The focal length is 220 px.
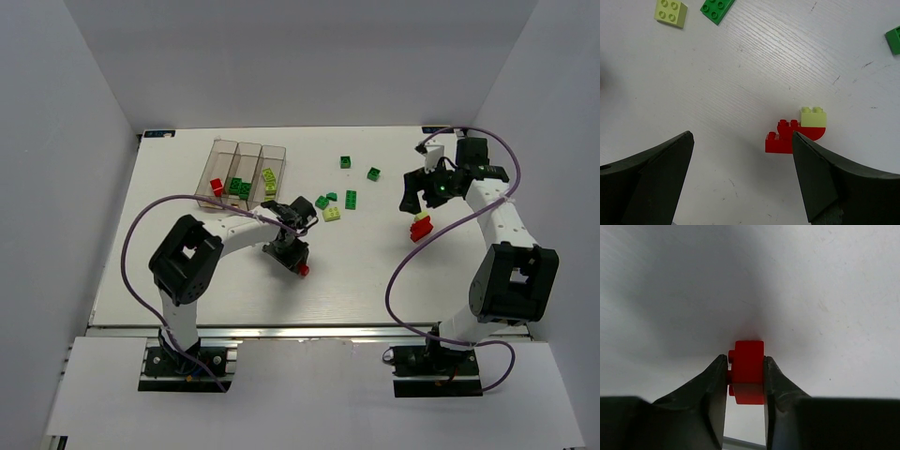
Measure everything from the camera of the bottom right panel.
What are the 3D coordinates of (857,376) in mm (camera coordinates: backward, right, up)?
(-203, 101, -37)

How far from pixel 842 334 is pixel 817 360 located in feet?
0.107

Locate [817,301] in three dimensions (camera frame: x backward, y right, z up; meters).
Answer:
(-0.127, 0.039, 0.022)

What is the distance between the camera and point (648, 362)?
0.158 m

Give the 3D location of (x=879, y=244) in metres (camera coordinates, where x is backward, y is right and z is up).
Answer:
(-0.103, 0.063, 0.045)

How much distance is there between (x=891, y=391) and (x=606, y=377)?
281 millimetres

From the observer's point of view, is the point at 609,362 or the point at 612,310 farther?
the point at 609,362

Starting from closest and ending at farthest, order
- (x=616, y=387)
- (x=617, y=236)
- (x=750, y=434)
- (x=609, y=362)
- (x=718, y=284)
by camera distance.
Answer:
(x=617, y=236)
(x=718, y=284)
(x=609, y=362)
(x=616, y=387)
(x=750, y=434)

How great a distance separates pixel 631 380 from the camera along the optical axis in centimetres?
17.4

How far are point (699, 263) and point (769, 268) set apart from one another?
34mm

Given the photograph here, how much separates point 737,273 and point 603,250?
0.195 feet

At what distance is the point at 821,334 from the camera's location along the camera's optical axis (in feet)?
0.498

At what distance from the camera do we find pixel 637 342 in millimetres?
141

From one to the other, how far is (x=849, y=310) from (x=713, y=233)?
0.094m

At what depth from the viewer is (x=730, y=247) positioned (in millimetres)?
98

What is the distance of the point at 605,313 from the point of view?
121mm

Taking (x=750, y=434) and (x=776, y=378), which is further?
(x=750, y=434)

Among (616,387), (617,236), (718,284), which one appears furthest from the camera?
(616,387)

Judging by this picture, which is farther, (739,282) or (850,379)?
(850,379)

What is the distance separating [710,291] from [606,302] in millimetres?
55

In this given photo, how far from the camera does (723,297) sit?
0.392 feet

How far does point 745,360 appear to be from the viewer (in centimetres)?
13.8

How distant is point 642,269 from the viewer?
4.04 inches
